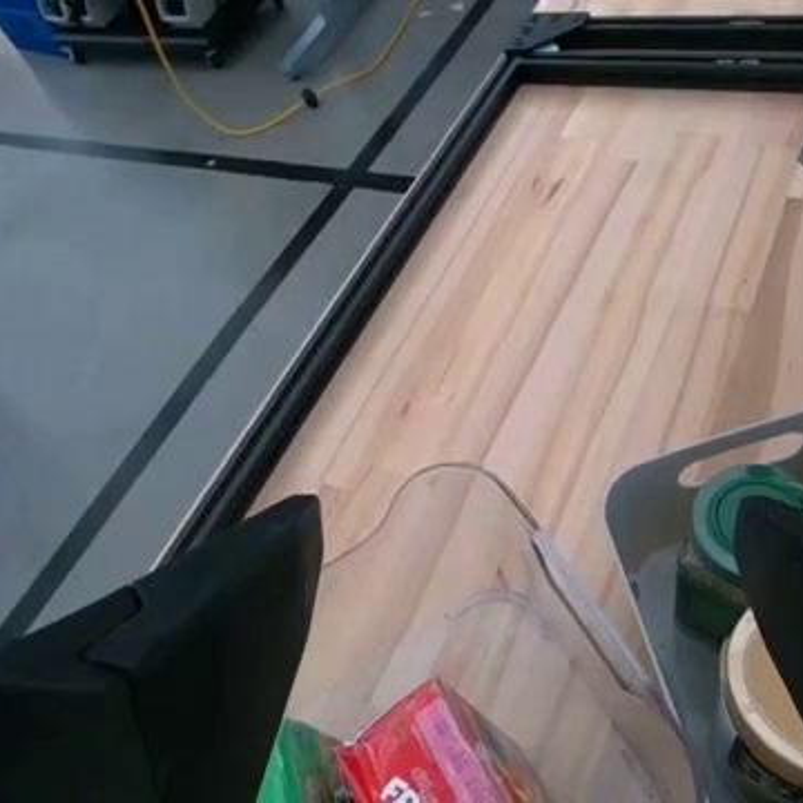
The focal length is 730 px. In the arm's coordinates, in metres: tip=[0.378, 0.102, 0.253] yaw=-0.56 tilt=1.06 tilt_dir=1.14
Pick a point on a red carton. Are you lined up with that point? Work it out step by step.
Red carton: at (429, 757)
Going straight down, the gripper lands: below the picture
Error right in the picture ≈ -0.055 m
Error up in the picture ≈ 0.005 m
Picture right, in the arm's axes = (cos(yaw), sin(yaw)) = (cos(-0.56), sin(-0.56)) = (0.847, -0.531)
Picture up, in the arm's axes = (-sin(yaw), cos(yaw)) = (0.531, 0.847)
Move = error right * picture right + error up * picture up = -0.055 * (0.847, -0.531) + 0.005 * (0.531, 0.847) = (-0.044, 0.033) m
Target = tip + move = (0.378, 0.102) + (-0.044, 0.033) = (0.334, 0.135) m
Distance to move = sqrt((-0.044)^2 + 0.033^2) = 0.055 m
Lined up (within 0.02 m)? 0.055 >= 0.02, so no
